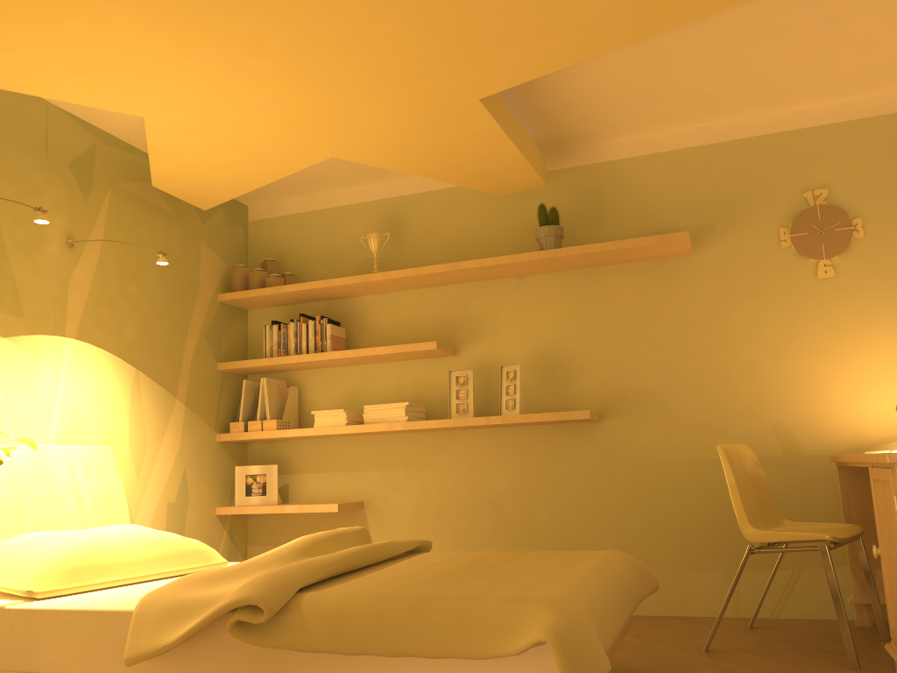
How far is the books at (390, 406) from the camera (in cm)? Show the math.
Edges: (363, 406), (425, 406)
Actual size ≈ 33.2 cm
Size in the image = 425 - 363 = 62 px
Focal length ≈ 780 px
Depth = focal length × actual size / size in the image = 780 × 33.2 / 62 = 417.7 cm
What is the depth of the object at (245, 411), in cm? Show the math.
Edges: (254, 387), (238, 432)
Actual size ≈ 27.5 cm
Size in the image = √((254 - 238)² + (432 - 387)²) = 48 px
Depth = focal length × actual size / size in the image = 780 × 27.5 / 48 = 446.9 cm
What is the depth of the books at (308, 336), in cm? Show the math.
Edges: (304, 313), (305, 354)
Actual size ≈ 22.8 cm
Size in the image = √((305 - 304)² + (354 - 313)²) = 41 px
Depth = focal length × actual size / size in the image = 780 × 22.8 / 41 = 433.8 cm
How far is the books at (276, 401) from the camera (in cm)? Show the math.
Edges: (275, 379), (276, 430)
Actual size ≈ 28.4 cm
Size in the image = √((276 - 275)² + (430 - 379)²) = 51 px
Depth = focal length × actual size / size in the image = 780 × 28.4 / 51 = 434.4 cm
